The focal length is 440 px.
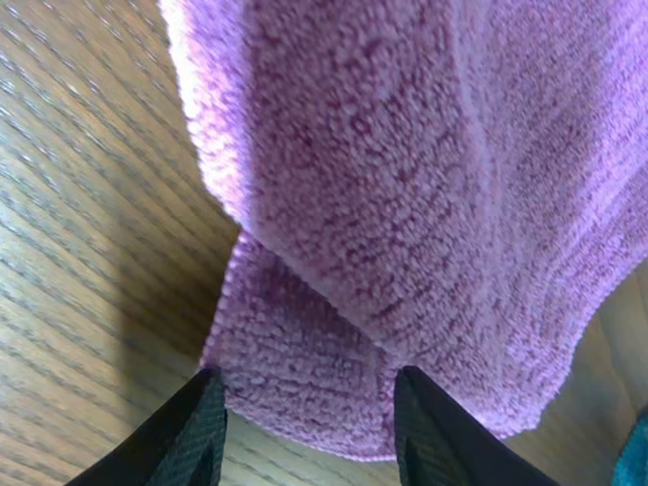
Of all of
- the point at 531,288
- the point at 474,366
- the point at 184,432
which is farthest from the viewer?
the point at 531,288

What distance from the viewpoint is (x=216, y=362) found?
0.303 ft

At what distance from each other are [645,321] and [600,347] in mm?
32

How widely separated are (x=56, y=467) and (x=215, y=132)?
0.081 meters

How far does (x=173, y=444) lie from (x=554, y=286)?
12.6cm

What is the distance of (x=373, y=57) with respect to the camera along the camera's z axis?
0.072 meters

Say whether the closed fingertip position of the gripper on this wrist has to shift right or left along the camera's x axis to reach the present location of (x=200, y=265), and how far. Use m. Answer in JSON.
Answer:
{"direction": "left", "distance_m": 0.023}

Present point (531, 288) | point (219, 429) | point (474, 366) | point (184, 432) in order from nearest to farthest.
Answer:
1. point (184, 432)
2. point (219, 429)
3. point (474, 366)
4. point (531, 288)

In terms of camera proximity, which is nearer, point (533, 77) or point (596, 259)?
point (533, 77)

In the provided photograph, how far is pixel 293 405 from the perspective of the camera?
0.332ft

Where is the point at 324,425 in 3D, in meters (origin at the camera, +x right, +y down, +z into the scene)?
(0.000, 0.044, 0.106)

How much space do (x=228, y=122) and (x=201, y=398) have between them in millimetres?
49

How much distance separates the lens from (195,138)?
0.271 ft

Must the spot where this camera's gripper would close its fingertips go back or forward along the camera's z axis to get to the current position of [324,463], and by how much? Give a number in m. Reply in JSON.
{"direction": "forward", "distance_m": 0.036}

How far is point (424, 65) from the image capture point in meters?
0.077

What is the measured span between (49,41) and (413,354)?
0.313ft

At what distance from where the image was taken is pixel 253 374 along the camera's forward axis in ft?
0.314

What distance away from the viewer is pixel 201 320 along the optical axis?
3.98 inches

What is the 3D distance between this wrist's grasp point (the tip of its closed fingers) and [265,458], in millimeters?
37

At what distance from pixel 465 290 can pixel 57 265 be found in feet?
0.283

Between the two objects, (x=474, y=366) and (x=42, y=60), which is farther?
(x=474, y=366)

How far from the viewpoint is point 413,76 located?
0.077 m

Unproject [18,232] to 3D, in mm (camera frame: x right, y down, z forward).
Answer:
(-58, -2, 80)

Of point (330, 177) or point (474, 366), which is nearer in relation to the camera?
point (330, 177)

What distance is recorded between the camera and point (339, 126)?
0.076 meters

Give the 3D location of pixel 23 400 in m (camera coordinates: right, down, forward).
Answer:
(-0.062, 0.032, 0.087)

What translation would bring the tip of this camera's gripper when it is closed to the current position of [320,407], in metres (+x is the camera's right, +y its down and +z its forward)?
(0.004, 0.005, 0.009)
